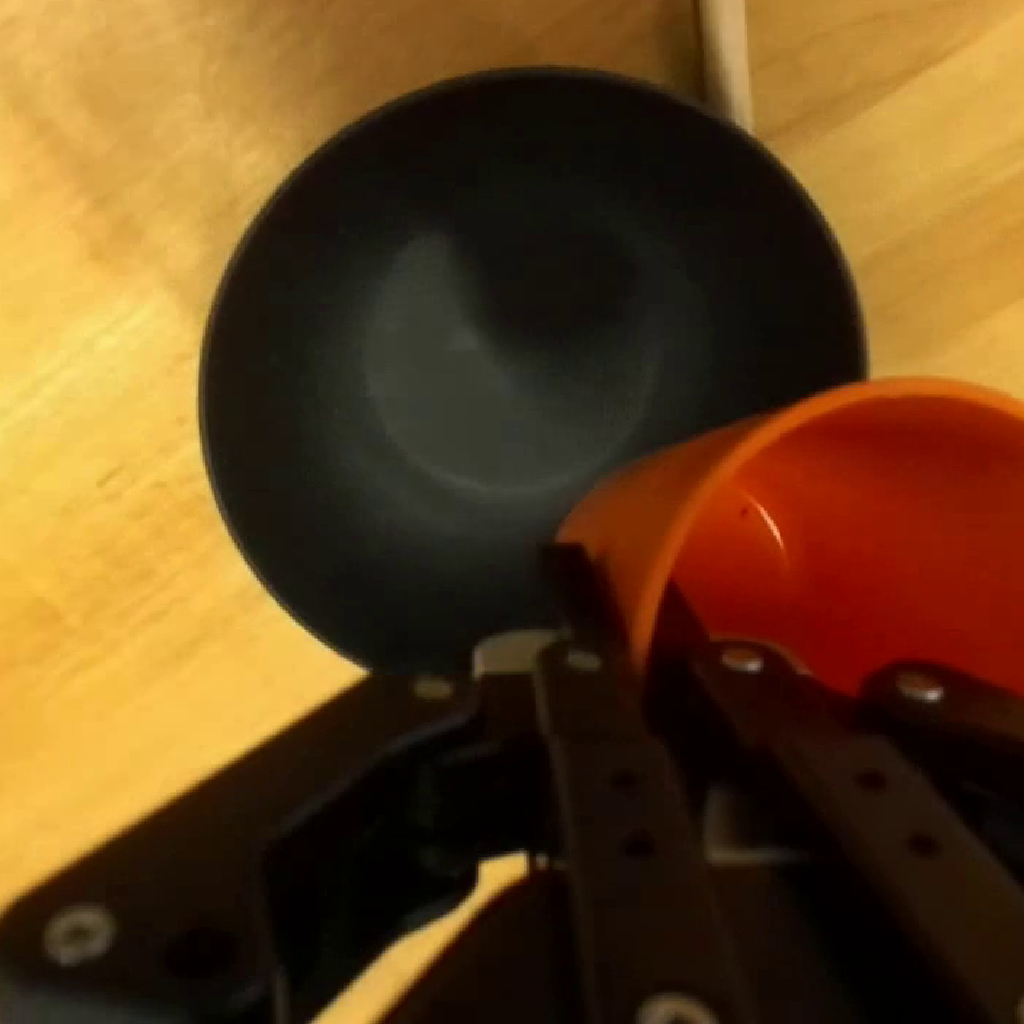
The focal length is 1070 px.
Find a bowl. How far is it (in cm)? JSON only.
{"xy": [480, 371], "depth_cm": 33.3}
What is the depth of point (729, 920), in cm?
8.7
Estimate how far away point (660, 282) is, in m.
0.316
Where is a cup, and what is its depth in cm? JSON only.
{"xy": [944, 545], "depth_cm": 18.8}
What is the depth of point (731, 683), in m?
0.125
